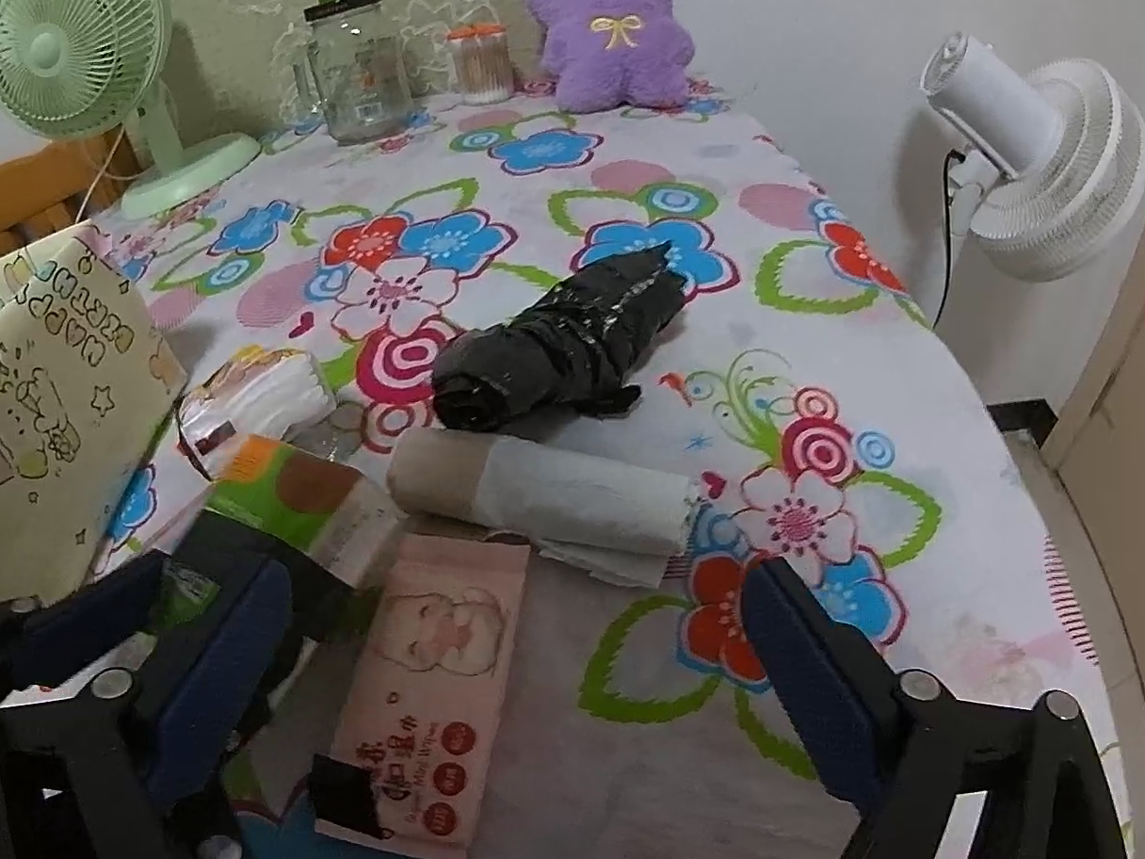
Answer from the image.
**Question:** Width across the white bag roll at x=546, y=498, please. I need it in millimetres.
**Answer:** Approx. 29 millimetres

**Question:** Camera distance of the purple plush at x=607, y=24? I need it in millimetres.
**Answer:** Approx. 413 millimetres

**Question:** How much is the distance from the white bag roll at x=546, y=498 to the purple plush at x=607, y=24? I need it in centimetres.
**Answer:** Approx. 43.3 centimetres

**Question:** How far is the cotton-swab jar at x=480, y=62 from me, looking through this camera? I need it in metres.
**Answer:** Approx. 0.484 metres

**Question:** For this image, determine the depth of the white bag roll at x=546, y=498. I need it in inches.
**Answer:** Approx. 6.4 inches

